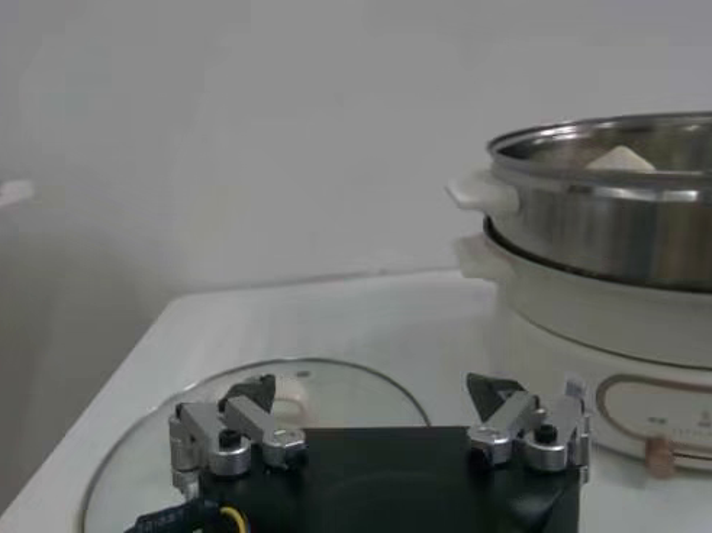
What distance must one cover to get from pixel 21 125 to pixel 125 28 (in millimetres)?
200

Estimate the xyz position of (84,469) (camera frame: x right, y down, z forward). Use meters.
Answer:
(-0.233, 0.174, 0.399)

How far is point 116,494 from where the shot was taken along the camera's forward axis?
14.50 inches

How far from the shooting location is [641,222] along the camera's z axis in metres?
0.286

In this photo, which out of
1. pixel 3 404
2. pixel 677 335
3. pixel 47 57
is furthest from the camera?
pixel 3 404

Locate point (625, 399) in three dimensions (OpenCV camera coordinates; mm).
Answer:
(189, 93, 333)

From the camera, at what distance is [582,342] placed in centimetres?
34.7

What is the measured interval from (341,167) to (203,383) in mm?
343

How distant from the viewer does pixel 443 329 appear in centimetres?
56.4

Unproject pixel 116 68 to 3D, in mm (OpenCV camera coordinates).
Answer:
(-314, -259, 616)

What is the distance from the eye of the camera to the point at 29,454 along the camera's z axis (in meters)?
0.827

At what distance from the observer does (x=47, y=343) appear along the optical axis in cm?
75.5

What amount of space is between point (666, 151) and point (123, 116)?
0.652 meters

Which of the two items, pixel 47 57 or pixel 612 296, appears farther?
pixel 47 57

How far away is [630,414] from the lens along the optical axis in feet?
1.097

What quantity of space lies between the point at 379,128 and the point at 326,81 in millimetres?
92

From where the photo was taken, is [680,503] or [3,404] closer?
[680,503]

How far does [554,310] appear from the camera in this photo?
35.6 centimetres

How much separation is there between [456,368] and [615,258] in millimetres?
225

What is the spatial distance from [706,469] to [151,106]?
703mm

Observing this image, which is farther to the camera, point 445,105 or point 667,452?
point 445,105

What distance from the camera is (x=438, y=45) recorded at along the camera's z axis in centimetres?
61.8

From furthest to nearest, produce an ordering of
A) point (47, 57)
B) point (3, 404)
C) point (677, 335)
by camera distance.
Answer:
point (3, 404) > point (47, 57) > point (677, 335)
